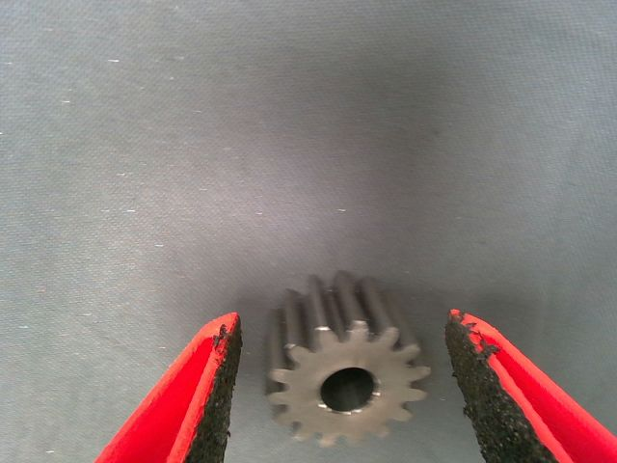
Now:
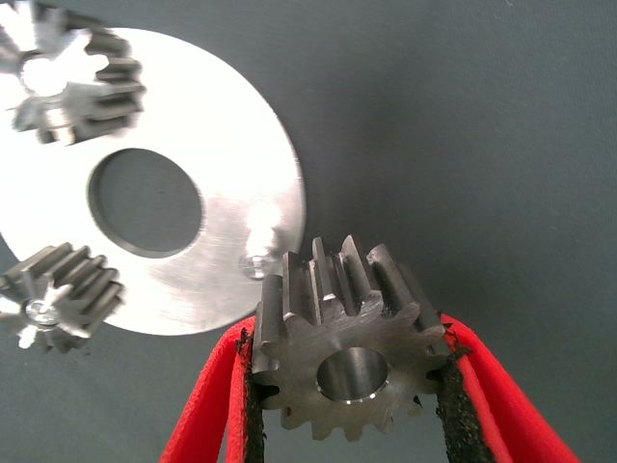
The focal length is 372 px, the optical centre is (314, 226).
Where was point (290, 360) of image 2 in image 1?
moved
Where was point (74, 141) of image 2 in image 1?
out of view
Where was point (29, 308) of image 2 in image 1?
out of view
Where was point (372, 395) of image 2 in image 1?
moved
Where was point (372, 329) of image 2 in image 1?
moved
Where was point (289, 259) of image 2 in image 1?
on the gripper
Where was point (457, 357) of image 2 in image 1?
on the gripper
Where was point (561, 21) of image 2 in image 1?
out of view
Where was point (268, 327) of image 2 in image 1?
on the gripper
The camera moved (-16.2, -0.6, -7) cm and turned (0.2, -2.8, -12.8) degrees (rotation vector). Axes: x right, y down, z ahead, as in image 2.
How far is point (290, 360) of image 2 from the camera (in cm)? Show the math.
Match in image 1: it moved, so can't triangulate
Depth: about 7.6 cm
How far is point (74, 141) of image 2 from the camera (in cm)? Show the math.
Match in image 1: out of view, so can't triangulate
Depth: about 12.7 cm
